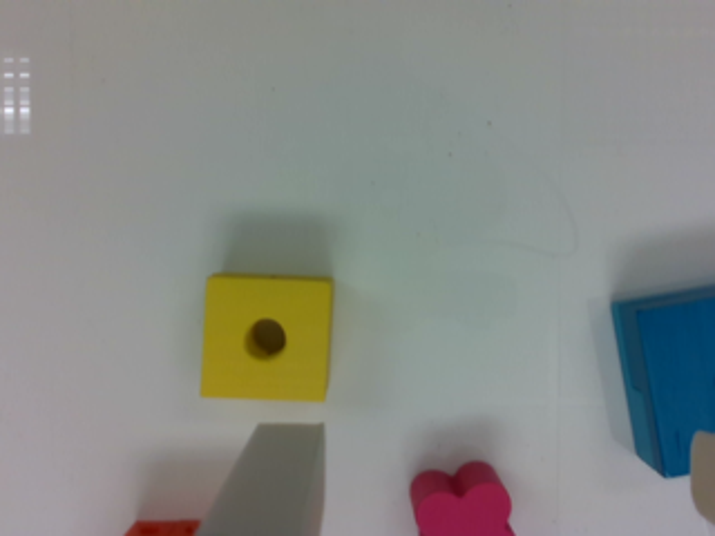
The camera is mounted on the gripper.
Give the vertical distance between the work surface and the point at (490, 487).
1.0 inches.
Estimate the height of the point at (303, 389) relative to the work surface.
1.1 inches.
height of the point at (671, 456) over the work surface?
1.1 inches.
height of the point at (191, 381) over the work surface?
0.0 inches.
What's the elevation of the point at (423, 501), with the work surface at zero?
1.0 inches.
